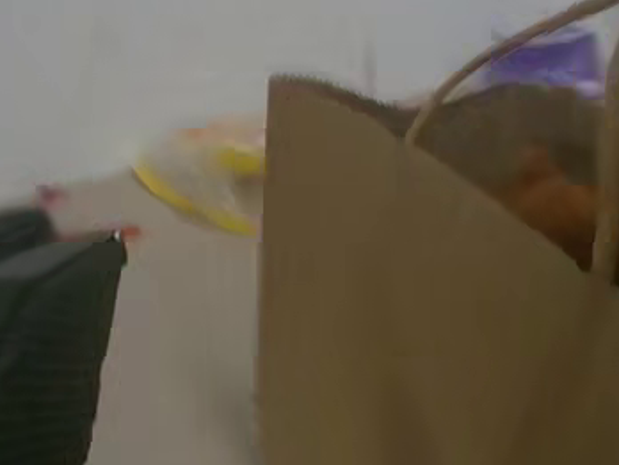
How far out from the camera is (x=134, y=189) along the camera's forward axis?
2.060 feet

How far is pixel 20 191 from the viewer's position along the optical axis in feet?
2.12

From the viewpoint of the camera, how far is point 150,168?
62.1cm

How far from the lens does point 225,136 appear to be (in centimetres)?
60.3

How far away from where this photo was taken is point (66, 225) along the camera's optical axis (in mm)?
572

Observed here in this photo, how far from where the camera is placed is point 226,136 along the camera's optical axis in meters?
0.60

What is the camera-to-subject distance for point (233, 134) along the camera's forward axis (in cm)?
60.6

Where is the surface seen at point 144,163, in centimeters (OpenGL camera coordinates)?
(-14.7, 6.3, -63.4)

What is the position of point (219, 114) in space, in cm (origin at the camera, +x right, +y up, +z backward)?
(-9.0, 12.0, -71.5)

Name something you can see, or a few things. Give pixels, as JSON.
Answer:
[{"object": "paper bag", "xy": [463, 426]}]

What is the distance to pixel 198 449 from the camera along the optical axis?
1.001 ft
